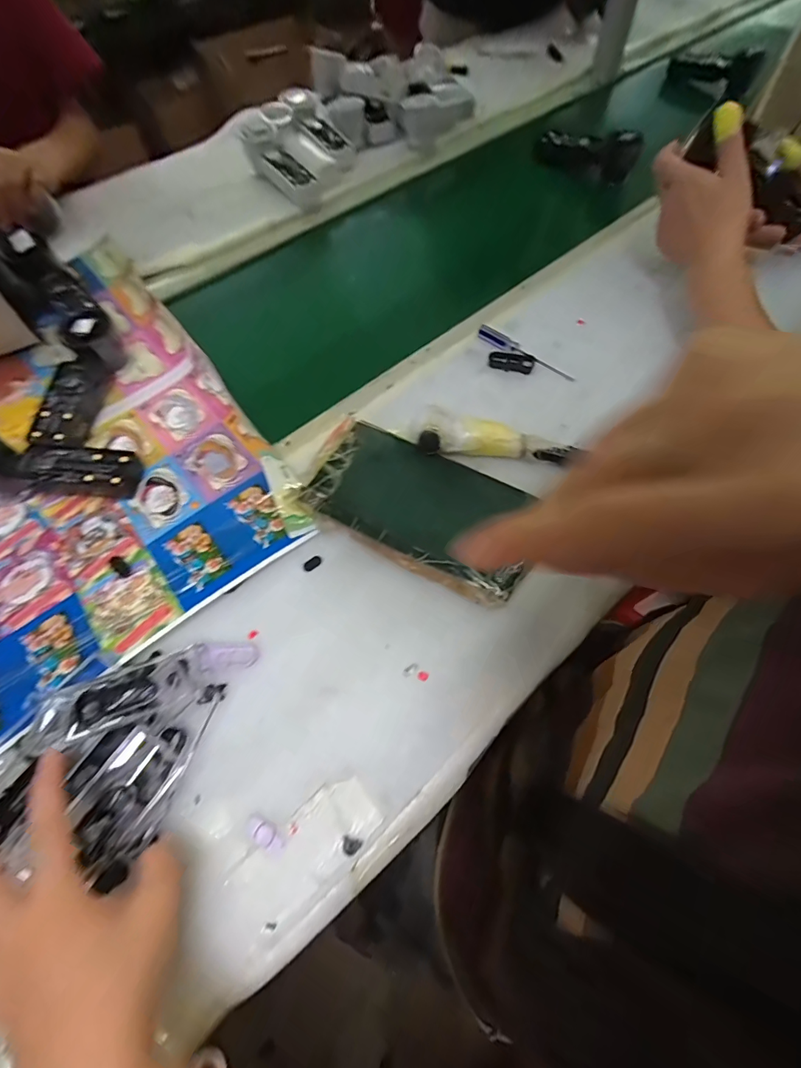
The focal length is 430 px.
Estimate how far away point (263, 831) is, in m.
0.289
